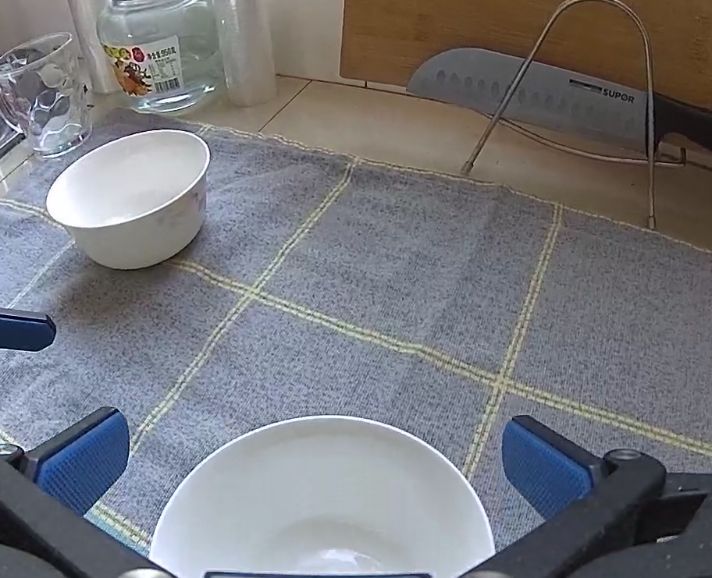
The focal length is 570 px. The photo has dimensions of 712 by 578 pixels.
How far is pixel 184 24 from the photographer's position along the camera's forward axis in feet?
1.493

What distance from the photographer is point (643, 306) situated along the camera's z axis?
0.326 m

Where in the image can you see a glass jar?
(158, 44)

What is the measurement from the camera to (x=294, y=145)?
17.56 inches

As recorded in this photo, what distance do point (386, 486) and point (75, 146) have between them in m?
0.423

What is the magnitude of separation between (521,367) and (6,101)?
46.0 centimetres

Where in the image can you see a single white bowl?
(131, 200)

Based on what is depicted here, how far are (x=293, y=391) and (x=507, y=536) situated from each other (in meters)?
0.129

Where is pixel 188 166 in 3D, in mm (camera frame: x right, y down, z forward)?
(-112, -83, 375)

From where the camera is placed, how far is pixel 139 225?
0.310 metres

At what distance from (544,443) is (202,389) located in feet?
0.717

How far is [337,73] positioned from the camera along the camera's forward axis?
52.5 cm

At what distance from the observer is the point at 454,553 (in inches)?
7.70

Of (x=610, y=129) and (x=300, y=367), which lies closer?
(x=300, y=367)

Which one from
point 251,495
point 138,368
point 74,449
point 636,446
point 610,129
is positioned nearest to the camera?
point 74,449

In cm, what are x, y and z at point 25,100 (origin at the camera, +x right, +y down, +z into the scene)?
(-27.9, -16.1, 41.7)

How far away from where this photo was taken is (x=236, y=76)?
0.490 meters

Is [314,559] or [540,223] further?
[540,223]

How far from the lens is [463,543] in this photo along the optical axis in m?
0.194

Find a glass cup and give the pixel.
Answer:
[41, 99]
